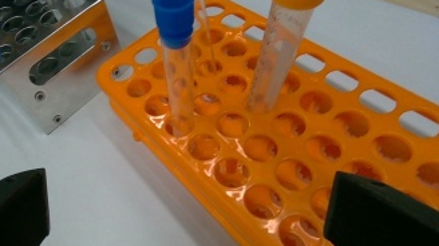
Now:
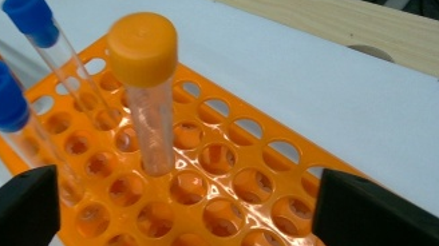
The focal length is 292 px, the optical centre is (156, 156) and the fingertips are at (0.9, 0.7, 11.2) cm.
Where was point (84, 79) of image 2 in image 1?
[203, 23]
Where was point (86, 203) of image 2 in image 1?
[195, 134]
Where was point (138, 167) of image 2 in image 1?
[241, 107]
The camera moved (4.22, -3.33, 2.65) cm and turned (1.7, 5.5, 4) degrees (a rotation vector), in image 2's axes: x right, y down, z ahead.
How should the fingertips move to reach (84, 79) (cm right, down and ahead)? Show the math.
Match in image 1: (203, 23)
Lens distortion: small
With the camera's turn undone = (203, 23) rotated by (-1.7, -5.5, -4) degrees = (165, 33)
Shift in x = 165 - 84 = 81 px
Pixels from centre = 165 - 156 = 9 px
Depth = (focal length · move right - pixels from centre · move ahead) / shift = (292 · 4.22 - 9 · 2.65) / 81 = (1232.24 - 23.85) / 81 = 1208.39 / 81 = 14.9 cm
Right of the camera = (x - centre x) · depth / focal length = (84 - 156) · 14.9 / 292 = -3.7 cm
Down from the camera = (y - centre y) · depth / focal length = (79 - 156) · 14.9 / 292 = -3.9 cm
Offset = (right, down, depth) - fingertips = (-3.7, -3.9, 14.9) - (0.9, 0.7, 11.2) = (-4.6, -4.6, 3.7) cm
If I closed now, would that point be between the fingertips? no
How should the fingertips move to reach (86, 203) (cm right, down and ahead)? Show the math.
Match in image 1: (195, 134)
Lens distortion: small
With the camera's turn undone = (195, 134) rotated by (-1.7, -5.5, -4) degrees = (165, 141)
Shift in x = 165 - 86 = 79 px
Pixels from centre = 165 - 156 = 9 px
Depth = (focal length · move right - pixels from centre · move ahead) / shift = (292 · 4.22 - 9 · 2.65) / 79 = (1232.24 - 23.85) / 79 = 1208.39 / 79 = 15.3 cm
Right of the camera = (x - centre x) · depth / focal length = (86 - 156) · 15.3 / 292 = -3.7 cm
Down from the camera = (y - centre y) · depth / focal length = (203 - 156) · 15.3 / 292 = 2.5 cm
Offset = (right, down, depth) - fingertips = (-3.7, 2.5, 15.3) - (0.9, 0.7, 11.2) = (-4.6, 1.8, 4.1) cm
If I closed now, would that point be between the fingertips? no
